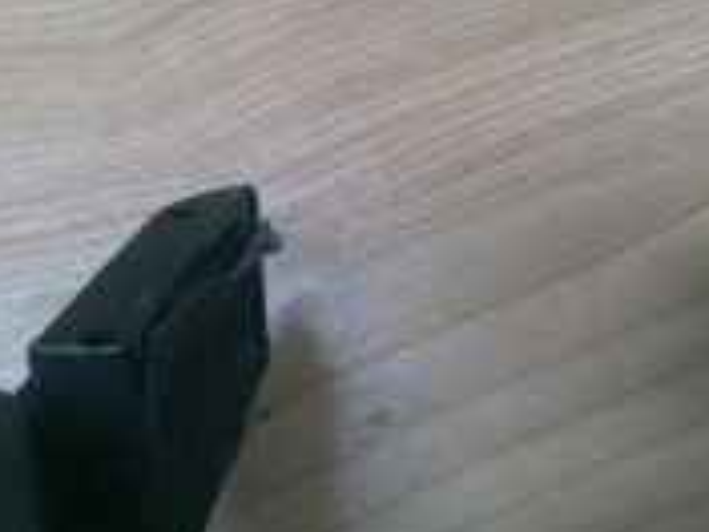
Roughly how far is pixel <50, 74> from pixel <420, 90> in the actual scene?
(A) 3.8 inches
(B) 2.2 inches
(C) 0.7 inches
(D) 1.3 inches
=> (B)
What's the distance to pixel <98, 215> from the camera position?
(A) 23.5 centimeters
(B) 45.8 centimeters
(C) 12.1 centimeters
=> (C)
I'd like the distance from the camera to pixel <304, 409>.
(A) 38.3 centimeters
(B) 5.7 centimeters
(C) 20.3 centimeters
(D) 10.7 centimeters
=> (D)
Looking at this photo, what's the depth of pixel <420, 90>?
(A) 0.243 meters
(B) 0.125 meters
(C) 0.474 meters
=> (B)
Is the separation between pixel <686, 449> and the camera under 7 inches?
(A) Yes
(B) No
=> (A)
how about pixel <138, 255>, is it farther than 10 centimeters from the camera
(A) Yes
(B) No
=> (B)
